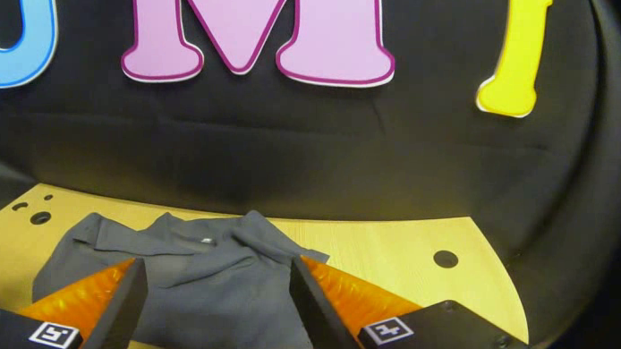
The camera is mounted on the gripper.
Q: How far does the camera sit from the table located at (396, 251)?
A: about 51.5 centimeters
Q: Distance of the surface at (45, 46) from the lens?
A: about 23.3 centimeters
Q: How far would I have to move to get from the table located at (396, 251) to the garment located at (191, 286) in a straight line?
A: about 36.4 centimeters
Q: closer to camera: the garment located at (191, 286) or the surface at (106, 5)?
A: the surface at (106, 5)
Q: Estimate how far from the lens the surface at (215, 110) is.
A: about 36.0 centimeters
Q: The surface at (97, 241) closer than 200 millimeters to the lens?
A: nope
